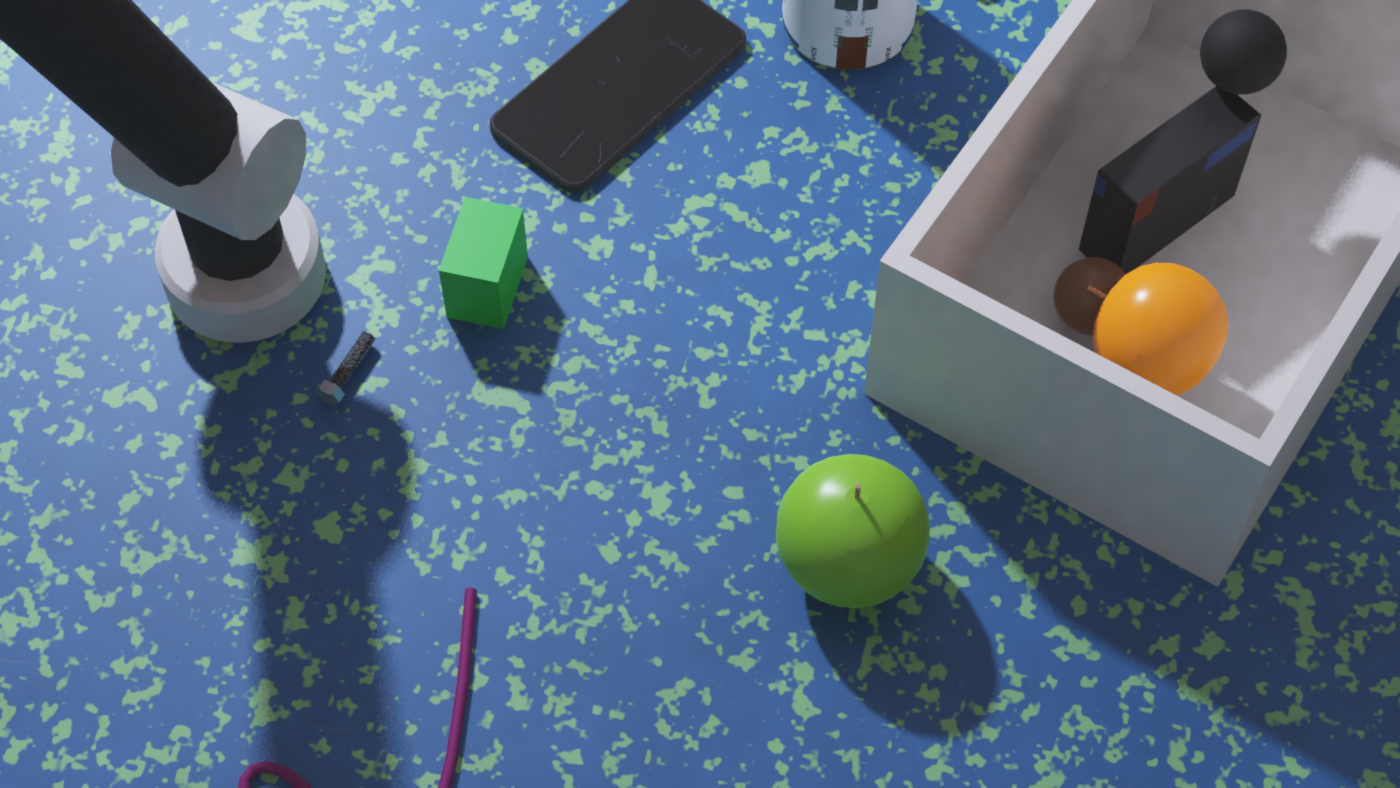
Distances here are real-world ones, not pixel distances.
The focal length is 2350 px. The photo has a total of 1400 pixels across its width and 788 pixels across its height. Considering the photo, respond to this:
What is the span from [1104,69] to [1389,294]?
7.71 inches

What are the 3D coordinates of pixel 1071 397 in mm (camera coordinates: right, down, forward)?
(172, 2, 1088)

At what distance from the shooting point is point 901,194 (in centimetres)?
126.0

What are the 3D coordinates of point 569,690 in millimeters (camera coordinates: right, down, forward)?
(-62, 140, 1112)

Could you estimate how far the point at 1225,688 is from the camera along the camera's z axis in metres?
1.113

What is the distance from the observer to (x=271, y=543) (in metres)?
1.151

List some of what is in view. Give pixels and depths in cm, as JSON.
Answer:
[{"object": "bolt", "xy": [345, 370], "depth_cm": 119.2}, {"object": "ball", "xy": [1243, 51], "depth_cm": 117.0}]

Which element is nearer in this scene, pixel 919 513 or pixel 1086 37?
pixel 919 513

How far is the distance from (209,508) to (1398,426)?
0.596m

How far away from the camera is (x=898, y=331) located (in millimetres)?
1131

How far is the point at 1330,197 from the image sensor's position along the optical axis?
125.6 centimetres

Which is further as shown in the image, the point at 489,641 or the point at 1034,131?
the point at 1034,131

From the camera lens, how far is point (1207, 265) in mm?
1234

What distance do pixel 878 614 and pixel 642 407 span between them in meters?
0.163

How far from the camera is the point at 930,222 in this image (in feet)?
3.624

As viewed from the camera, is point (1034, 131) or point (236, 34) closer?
point (1034, 131)

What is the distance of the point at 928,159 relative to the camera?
1.272m

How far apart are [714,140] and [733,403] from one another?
0.546 feet
